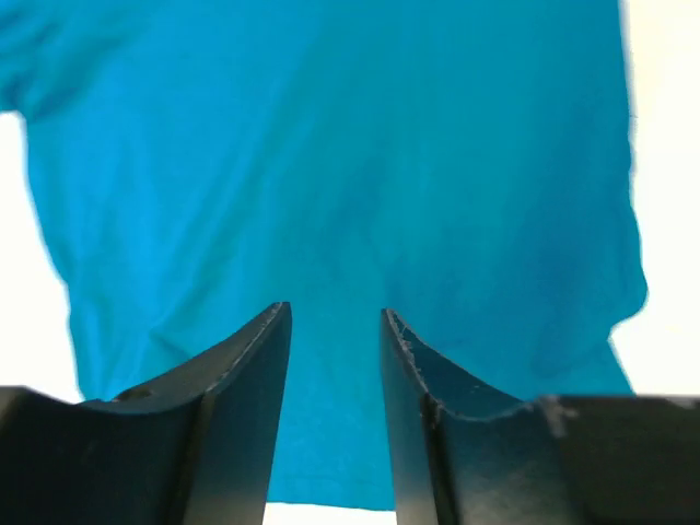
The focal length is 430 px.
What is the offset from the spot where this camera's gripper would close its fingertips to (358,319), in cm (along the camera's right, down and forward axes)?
(1.2, 1.7, 12.8)

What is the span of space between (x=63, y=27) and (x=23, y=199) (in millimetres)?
141

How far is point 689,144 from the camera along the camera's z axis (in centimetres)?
22.0

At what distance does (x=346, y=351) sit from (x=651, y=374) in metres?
0.174

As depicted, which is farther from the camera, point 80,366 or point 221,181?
point 80,366

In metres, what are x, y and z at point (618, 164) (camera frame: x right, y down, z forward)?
(0.144, -0.055, 0.227)

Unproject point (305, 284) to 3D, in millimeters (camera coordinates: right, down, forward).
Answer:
(-28, 12, 287)

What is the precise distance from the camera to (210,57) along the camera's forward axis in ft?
0.976

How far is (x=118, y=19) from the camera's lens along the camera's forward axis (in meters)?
0.316

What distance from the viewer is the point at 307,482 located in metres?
0.297

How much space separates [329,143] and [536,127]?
0.403 feet

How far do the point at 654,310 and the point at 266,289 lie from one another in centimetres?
23.1

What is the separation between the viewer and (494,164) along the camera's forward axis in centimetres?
24.7

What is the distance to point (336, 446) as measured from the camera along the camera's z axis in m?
0.289

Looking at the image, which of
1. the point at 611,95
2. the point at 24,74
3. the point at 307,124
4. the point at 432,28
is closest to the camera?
the point at 611,95

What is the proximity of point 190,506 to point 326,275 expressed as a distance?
21.8cm

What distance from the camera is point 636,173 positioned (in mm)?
228

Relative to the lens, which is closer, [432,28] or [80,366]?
[432,28]

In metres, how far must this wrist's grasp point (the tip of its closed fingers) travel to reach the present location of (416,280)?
0.126

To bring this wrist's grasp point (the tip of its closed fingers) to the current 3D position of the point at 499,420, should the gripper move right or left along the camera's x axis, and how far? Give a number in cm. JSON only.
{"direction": "right", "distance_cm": 1.9}

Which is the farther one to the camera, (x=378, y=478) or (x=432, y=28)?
(x=378, y=478)

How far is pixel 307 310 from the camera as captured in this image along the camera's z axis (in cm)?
28.8

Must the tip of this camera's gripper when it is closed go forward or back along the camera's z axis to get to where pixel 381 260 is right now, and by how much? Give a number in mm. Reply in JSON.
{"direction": "forward", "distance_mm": 122}

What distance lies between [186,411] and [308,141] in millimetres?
241

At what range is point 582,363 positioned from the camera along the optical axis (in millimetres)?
239

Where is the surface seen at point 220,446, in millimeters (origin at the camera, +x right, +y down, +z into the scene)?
(-22, 30, 72)

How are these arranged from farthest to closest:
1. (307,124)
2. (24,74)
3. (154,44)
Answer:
(24,74) → (154,44) → (307,124)
